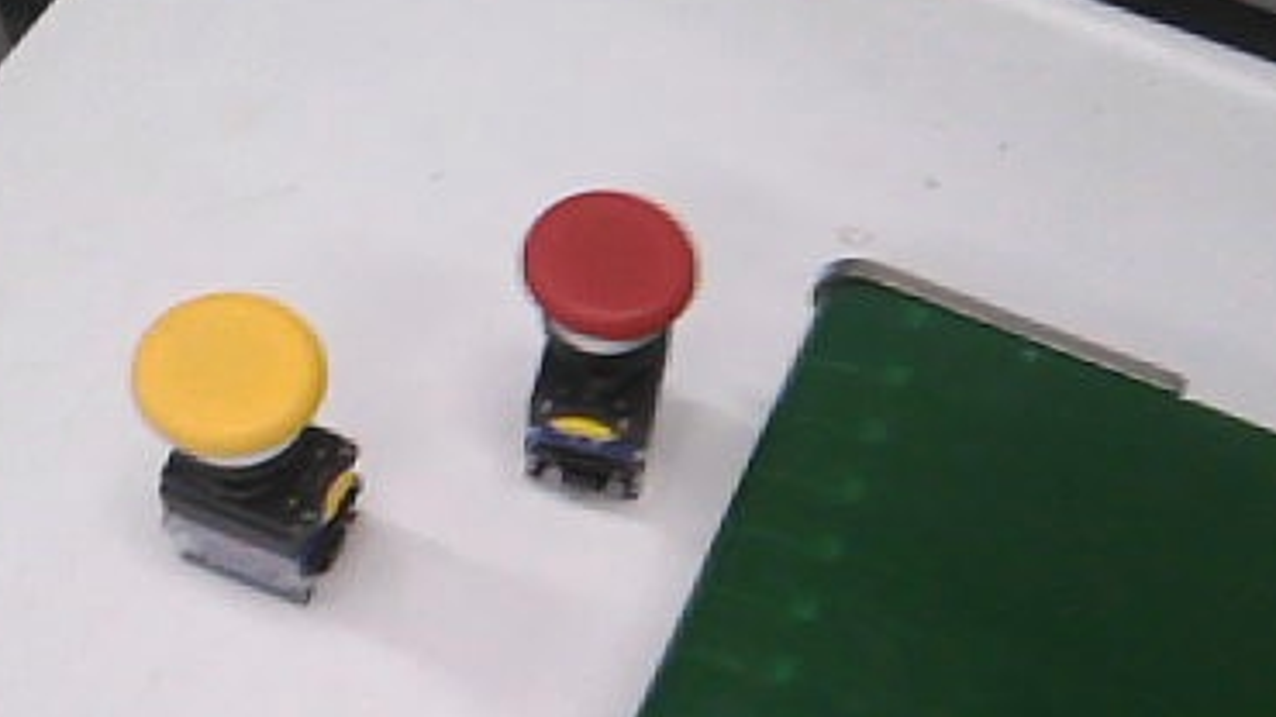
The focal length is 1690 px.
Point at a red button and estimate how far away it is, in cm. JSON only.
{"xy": [608, 256], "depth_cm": 36.4}
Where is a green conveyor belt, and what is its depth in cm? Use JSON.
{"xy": [1005, 573], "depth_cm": 34.1}
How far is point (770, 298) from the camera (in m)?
0.45
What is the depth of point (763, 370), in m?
0.44
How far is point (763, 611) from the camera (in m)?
0.33
